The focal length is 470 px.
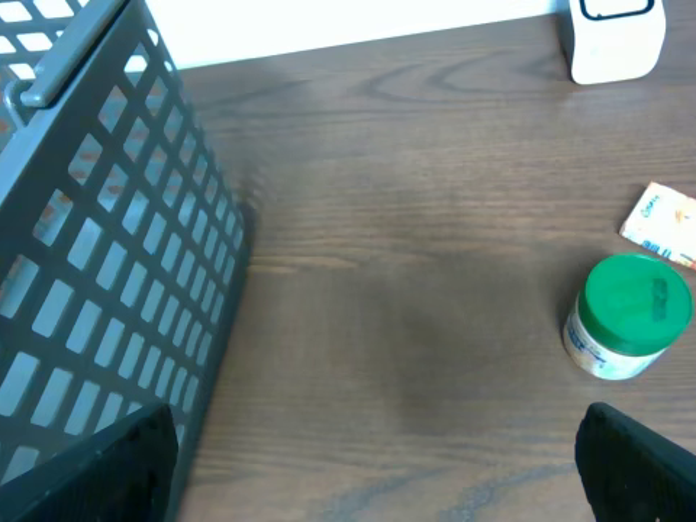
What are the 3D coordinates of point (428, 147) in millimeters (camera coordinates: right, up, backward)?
(88, 123, -506)

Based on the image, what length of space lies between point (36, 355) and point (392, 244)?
305 mm

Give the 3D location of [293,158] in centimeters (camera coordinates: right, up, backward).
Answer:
(-6.1, 11.6, -53.9)

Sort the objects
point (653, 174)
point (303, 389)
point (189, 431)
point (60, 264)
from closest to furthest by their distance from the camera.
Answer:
point (60, 264), point (189, 431), point (303, 389), point (653, 174)

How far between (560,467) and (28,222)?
357mm

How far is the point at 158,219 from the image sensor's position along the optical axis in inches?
12.10

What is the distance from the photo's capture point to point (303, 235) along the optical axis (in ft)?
1.584

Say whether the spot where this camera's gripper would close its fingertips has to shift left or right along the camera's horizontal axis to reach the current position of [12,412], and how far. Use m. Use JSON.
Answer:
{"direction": "left", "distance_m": 0.149}

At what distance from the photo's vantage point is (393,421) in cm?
37.3

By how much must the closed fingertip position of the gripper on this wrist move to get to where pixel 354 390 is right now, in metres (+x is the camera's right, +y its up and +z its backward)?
(0.002, -0.074, -0.296)

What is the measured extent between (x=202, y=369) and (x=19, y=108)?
0.238m

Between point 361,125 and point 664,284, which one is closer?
point 664,284

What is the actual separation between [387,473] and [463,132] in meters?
0.351

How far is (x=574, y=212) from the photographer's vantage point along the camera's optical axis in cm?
43.1

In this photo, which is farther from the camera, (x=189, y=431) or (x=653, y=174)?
(x=653, y=174)

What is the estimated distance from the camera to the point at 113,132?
10.11 inches

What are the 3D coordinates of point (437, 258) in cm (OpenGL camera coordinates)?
(8.4, 0.2, -43.7)

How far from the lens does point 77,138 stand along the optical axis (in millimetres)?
227

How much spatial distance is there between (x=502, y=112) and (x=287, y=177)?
248 mm

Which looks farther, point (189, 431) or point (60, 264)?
point (189, 431)

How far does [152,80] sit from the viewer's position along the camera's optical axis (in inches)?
11.49

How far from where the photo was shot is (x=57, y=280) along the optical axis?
0.751 ft

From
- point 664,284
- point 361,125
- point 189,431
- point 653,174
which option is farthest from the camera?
point 361,125

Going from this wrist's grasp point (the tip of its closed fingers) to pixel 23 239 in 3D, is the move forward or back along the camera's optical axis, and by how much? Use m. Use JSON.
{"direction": "forward", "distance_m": 0.110}

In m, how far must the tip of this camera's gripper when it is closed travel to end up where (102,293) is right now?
0.214

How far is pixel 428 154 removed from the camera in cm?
50.2

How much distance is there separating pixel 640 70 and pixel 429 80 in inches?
8.93
